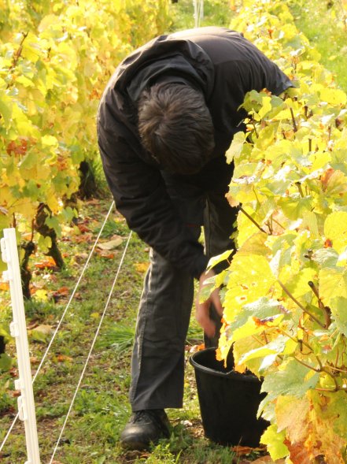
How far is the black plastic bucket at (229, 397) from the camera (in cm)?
625.4
